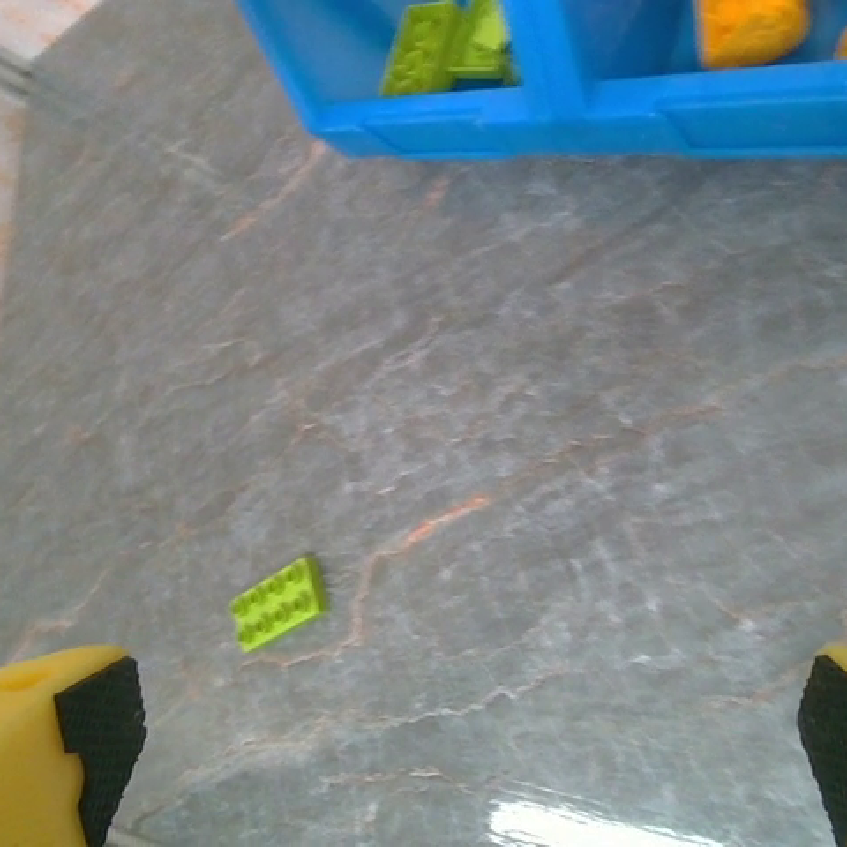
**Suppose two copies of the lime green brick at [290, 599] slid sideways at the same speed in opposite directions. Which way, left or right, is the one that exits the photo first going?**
Left

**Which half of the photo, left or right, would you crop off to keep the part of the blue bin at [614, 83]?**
Left

